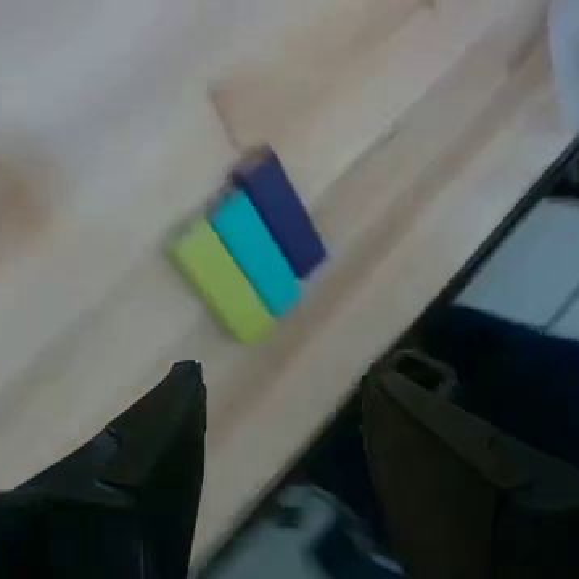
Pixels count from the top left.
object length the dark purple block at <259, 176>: 7cm.
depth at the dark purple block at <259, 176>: 26cm.
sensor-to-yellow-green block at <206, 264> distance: 27cm.
